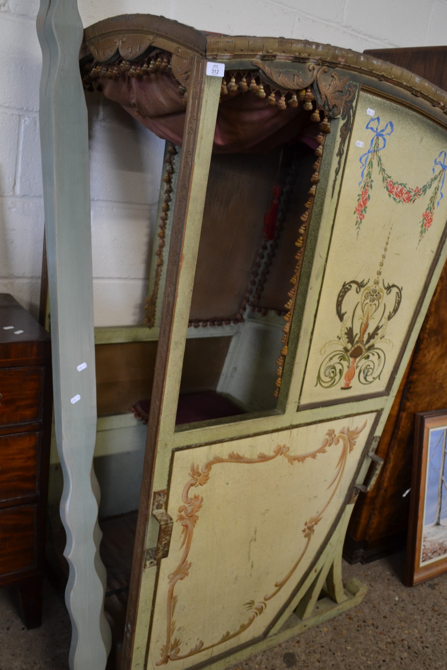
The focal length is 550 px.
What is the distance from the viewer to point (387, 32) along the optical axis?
2.36m

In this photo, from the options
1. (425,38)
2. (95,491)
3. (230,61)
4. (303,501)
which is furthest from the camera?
(425,38)

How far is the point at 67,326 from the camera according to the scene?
1.30 metres

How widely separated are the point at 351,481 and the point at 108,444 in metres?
0.87

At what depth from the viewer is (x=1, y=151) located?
1.65 m

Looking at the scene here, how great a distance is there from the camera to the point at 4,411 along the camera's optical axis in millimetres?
1424

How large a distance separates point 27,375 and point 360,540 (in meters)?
1.61

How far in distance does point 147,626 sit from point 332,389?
82 centimetres

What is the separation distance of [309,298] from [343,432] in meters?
0.53

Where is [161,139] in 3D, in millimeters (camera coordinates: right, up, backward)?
(-212, 665, -1887)

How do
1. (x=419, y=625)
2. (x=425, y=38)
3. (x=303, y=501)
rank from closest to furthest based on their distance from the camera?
1. (x=303, y=501)
2. (x=419, y=625)
3. (x=425, y=38)

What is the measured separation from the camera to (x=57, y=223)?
1.29 metres

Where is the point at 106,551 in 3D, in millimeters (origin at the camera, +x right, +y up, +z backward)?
(-413, -762, -1916)

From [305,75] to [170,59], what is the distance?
0.90 ft

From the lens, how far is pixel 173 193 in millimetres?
1891

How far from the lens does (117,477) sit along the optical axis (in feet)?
6.81

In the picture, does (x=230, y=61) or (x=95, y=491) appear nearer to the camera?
(x=230, y=61)

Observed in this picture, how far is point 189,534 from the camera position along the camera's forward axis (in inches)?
56.4

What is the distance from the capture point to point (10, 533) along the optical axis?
155 cm

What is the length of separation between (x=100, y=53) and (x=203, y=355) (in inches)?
41.7

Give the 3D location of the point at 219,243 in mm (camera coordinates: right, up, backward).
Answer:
(-13, 322, -1948)

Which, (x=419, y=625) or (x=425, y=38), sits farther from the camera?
(x=425, y=38)
